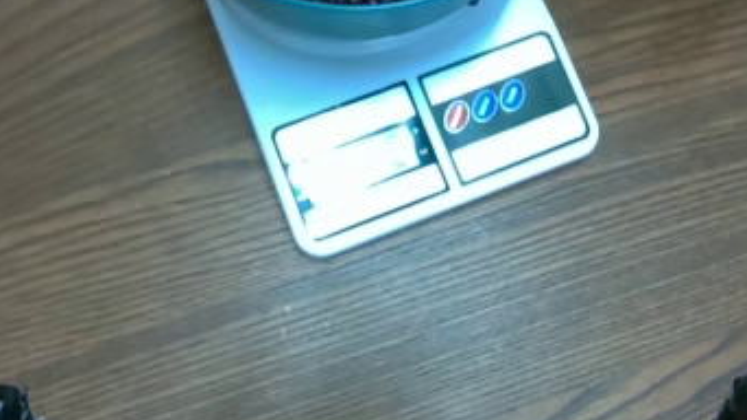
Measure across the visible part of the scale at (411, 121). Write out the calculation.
Real span ~ 15.1 cm
Edge pixels: (250, 113), (545, 4)
Apparent span = sqrt((545 - 250)**2 + (113 - 4)**2) = 314 px
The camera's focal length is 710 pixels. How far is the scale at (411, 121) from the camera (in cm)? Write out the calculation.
Distance from the camera = focal length * real span / apparent span = 710 * 15.1 / 314 = 34.1 cm
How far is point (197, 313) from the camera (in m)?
0.32
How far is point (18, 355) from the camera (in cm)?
31.8
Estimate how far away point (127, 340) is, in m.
0.32
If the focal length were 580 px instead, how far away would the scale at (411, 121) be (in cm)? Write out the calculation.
Distance from the camera = focal length * real span / apparent span = 580 * 15.1 / 314 = 27.9 cm
